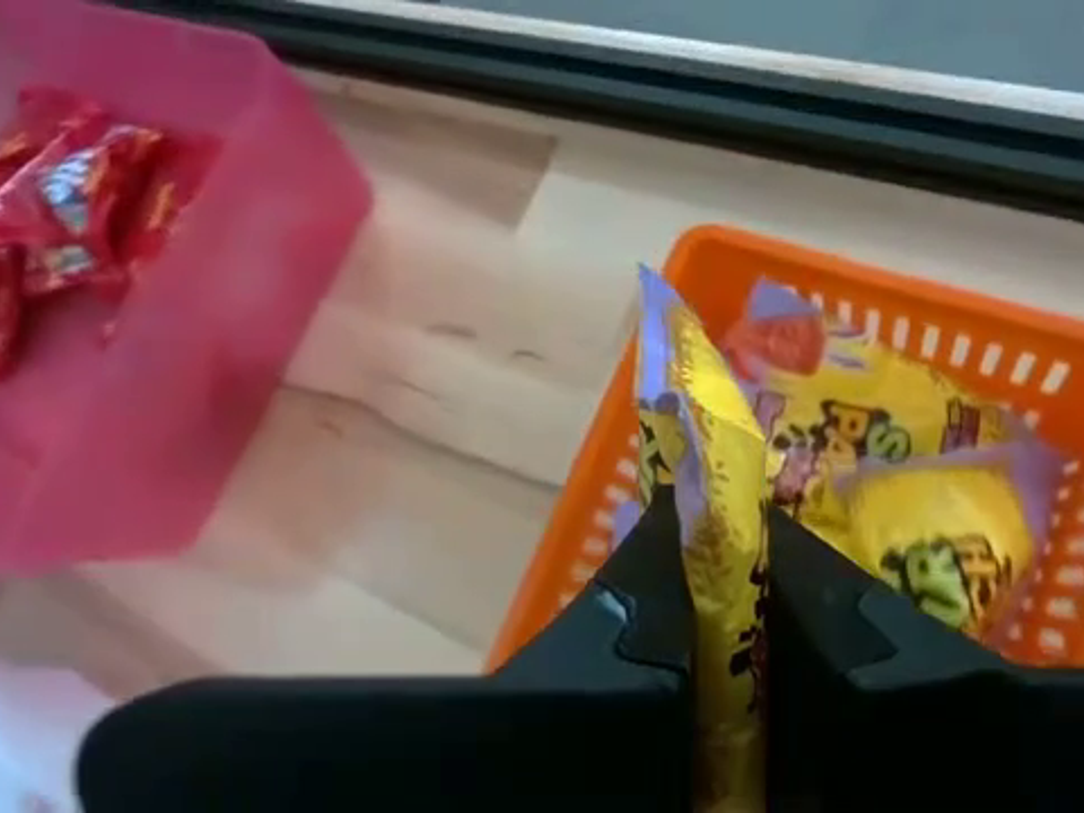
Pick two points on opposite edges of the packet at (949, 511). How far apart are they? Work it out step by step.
Real span ≈ 4.1 cm
Edge pixels: (864, 468), (1037, 555)
Span in pixels = √((1037 - 864)² + (555 - 468)²) = 194 px
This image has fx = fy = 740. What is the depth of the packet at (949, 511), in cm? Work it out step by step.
Depth = focal length × real span / span in pixels = 740 × 4.1 / 194 = 15.6 cm
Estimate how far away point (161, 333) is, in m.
0.227
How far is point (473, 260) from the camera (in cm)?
26.9
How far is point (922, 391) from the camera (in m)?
0.181
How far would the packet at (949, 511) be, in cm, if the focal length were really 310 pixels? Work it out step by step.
Depth = focal length × real span / span in pixels = 310 × 4.1 / 194 = 6.6 cm
